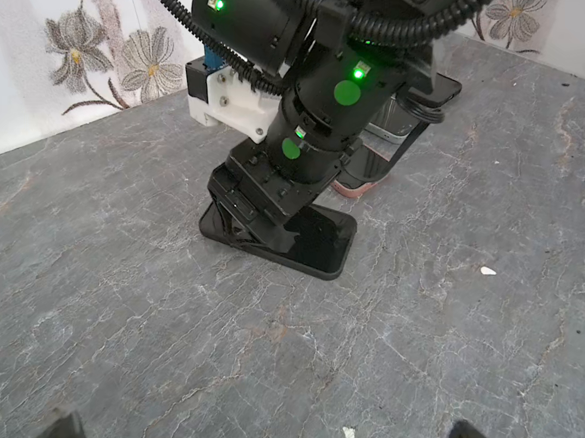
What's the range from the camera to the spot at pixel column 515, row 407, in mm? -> 265 mm.
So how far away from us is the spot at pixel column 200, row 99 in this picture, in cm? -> 30 cm.
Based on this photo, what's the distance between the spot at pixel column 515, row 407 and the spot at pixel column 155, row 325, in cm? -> 27 cm.
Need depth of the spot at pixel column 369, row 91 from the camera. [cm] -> 20 cm.
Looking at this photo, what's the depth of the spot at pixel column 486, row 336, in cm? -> 30 cm.
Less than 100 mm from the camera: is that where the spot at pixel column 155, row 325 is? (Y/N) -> N.
